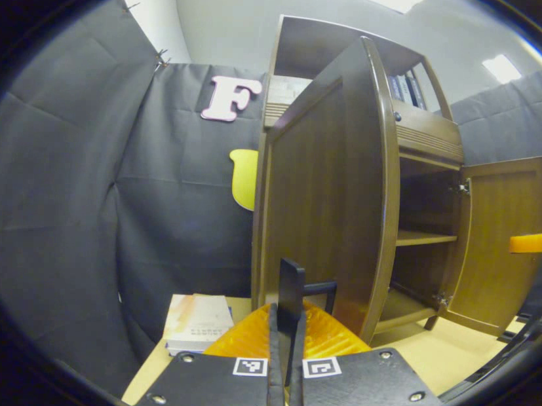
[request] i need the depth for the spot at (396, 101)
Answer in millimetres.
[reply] about 416 millimetres
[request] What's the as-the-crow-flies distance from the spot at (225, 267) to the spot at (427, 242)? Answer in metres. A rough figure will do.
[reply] about 0.79 metres
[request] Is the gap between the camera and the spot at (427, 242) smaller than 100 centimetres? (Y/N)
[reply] Y
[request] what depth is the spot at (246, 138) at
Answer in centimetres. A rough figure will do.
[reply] about 98 centimetres
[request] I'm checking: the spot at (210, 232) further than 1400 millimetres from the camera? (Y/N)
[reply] N
